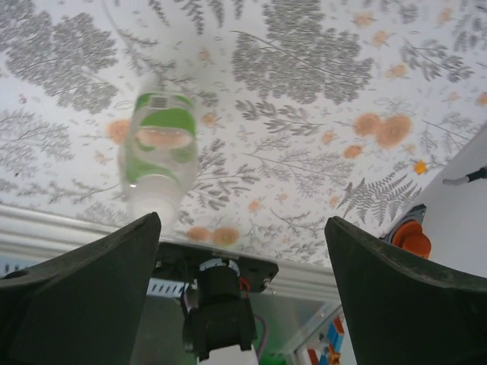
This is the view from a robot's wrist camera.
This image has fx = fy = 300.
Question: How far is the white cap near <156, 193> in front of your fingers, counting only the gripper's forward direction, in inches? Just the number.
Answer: 1.4

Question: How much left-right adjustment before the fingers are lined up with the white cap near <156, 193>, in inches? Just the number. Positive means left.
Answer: 2.2

